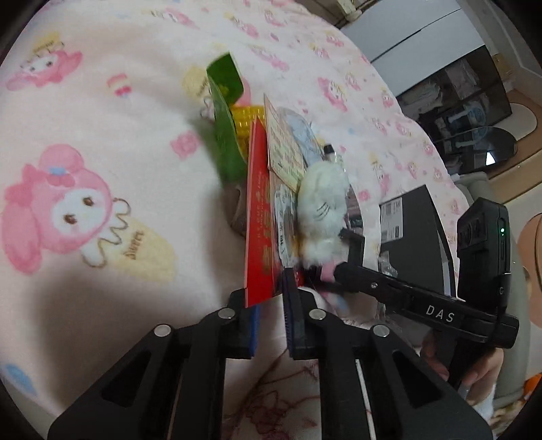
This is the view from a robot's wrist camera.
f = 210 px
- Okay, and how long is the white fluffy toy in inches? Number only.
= 3.4
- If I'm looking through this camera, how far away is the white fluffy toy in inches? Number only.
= 6.1
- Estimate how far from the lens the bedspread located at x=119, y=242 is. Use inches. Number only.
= 3.1
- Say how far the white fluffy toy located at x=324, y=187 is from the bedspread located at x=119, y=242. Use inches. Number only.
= 5.5
